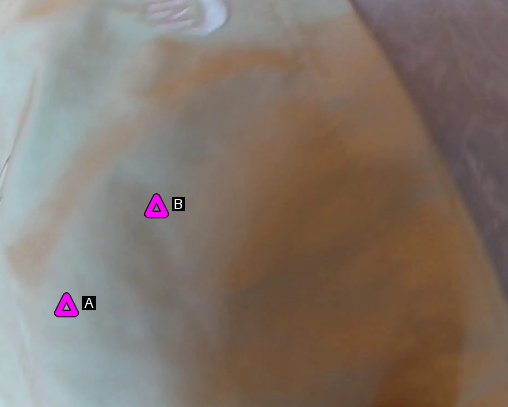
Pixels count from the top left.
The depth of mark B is eleven centimetres.
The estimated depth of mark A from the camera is twelve centimetres.
